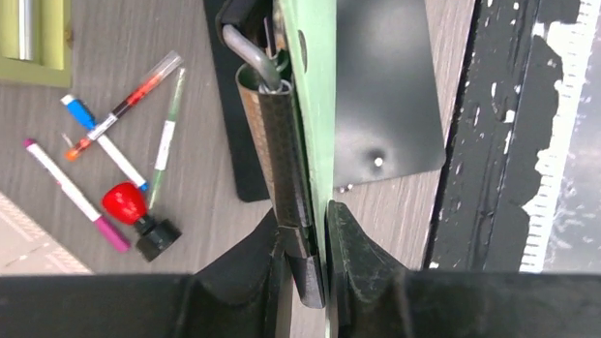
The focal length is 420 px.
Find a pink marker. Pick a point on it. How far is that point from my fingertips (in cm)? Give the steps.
Where the fingertips would meet: at (306, 206), depth ≈ 14.9 cm
Pink marker: at (111, 233), depth ≈ 41.0 cm
Forward = object depth - fingertip depth = 41.0 - 14.9 = 26.1 cm
Right of the fingertips ≈ -19.7 cm
Down from the fingertips ≈ 5.9 cm
Straight-line distance = sqrt(forward^2 + right^2 + down^2) = sqrt(26.1^2 + (-19.7)^2 + 5.9^2) = 33.2 cm
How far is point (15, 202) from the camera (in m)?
0.407
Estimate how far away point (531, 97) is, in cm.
44.0
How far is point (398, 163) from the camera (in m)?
0.429
